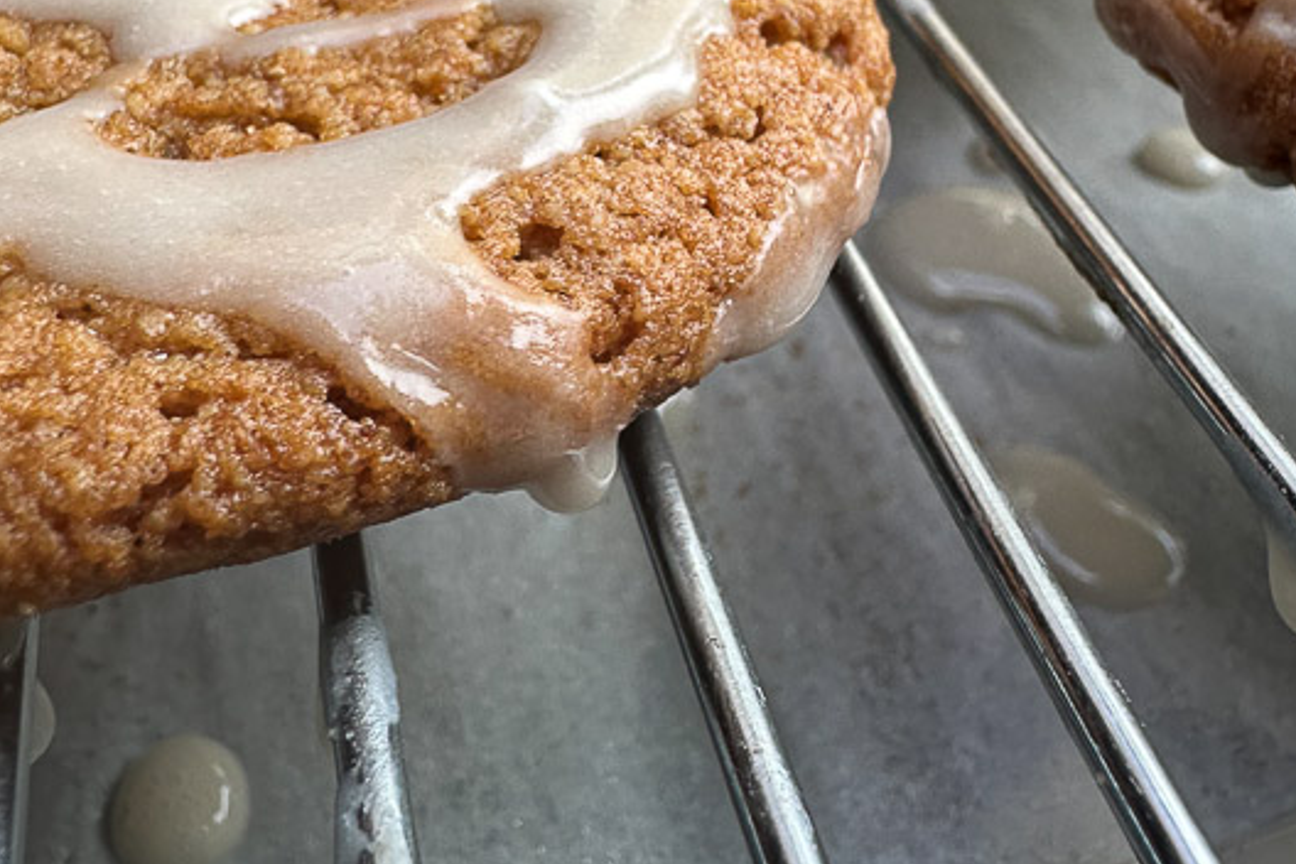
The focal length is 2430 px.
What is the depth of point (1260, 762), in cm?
18.0
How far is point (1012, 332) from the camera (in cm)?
21.0
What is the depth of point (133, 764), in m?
0.181
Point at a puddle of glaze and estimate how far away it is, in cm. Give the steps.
Pixel: (987, 261)
Opposite edges: (879, 214), (1120, 327)
Apparent size = sqrt((1120 - 879)^2 + (327 - 214)^2) = 266 px
Physical size ≈ 2.4 cm
Depth = focal length * physical size / apparent size = 2430 * 2.4 / 266 = 21.9 cm
